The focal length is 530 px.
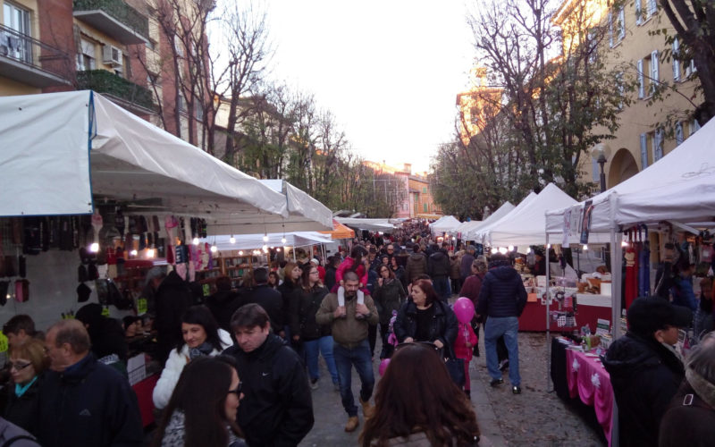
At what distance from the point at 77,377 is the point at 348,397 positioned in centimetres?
380

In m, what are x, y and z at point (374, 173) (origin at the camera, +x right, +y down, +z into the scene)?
(2.51, -7.13, 76.62)

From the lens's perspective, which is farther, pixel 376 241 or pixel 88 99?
pixel 376 241

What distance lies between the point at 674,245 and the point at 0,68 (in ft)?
54.2

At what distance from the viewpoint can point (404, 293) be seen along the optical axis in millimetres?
9016

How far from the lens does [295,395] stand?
320cm

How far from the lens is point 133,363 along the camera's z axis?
595cm

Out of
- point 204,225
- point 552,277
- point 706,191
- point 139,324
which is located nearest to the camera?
point 706,191

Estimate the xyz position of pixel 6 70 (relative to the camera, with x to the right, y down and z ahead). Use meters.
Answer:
(-9.67, -4.22, 14.69)

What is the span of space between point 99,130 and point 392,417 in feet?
7.19

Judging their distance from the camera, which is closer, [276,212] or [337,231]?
[276,212]

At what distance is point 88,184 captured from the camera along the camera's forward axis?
282cm

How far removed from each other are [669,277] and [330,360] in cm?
501

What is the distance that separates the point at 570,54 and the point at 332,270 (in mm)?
11208

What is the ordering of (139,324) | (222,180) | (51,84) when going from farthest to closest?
1. (51,84)
2. (139,324)
3. (222,180)

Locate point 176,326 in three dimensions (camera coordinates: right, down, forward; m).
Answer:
(-2.06, 1.18, 6.07)

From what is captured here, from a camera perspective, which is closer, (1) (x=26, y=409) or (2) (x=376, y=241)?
(1) (x=26, y=409)

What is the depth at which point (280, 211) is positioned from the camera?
6.31 m

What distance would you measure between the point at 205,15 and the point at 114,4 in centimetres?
582

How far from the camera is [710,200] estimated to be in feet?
13.0

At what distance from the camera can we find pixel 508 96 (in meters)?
18.5

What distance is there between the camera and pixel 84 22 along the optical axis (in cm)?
1827

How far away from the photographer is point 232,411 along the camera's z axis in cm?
230
